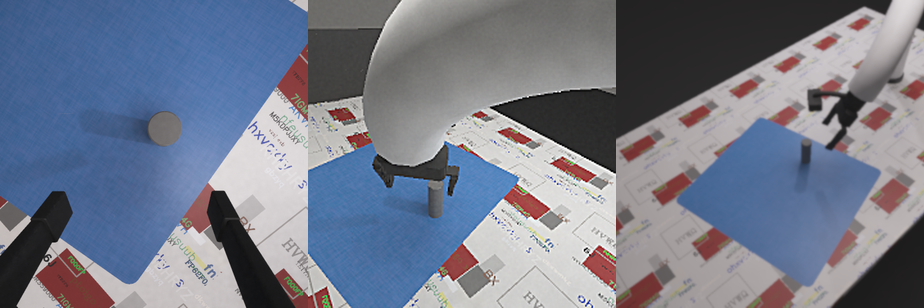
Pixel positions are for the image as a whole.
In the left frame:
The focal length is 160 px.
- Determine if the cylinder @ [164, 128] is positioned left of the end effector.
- no
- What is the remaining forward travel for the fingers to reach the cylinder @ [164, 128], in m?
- 0.057 m
